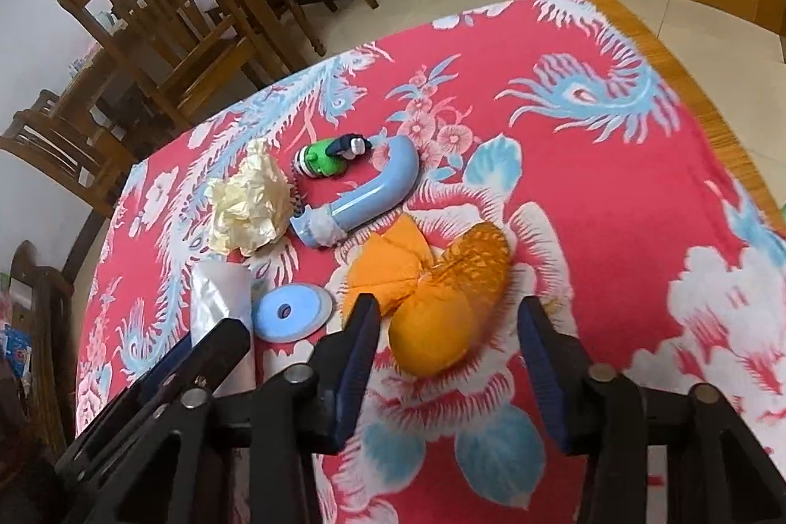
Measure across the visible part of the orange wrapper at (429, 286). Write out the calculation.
Actual size ≈ 5.5 cm
Endpoints: (389, 330), (490, 222)
Size in pixels = √((490 − 389)² + (330 − 222)²) = 148 px
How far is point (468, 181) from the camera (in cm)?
17.5
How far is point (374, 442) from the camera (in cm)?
12.2
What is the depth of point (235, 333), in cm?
13.7
